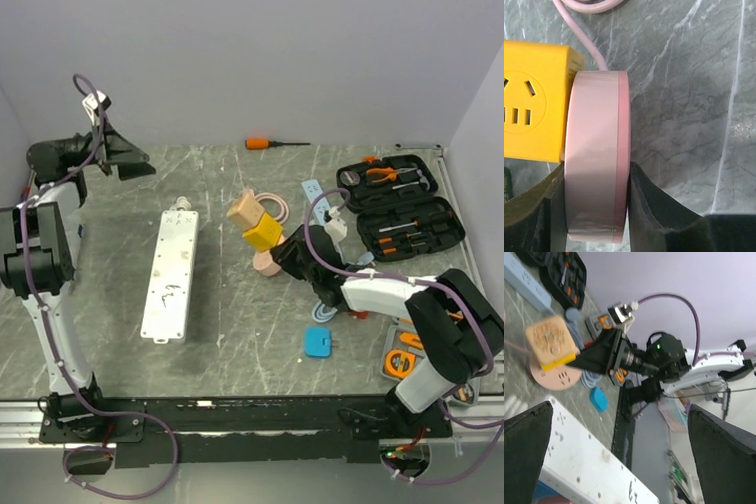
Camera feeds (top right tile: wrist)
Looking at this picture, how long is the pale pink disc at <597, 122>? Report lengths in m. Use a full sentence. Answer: The estimate for the length of the pale pink disc at <597, 122> is 0.085 meters.
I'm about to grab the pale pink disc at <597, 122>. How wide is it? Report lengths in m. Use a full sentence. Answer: A gripper closing on the pale pink disc at <597, 122> needs an opening of about 0.028 meters.
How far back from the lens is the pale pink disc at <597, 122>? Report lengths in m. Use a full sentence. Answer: Relative to the camera, the pale pink disc at <597, 122> sits at a depth of 0.120 meters.
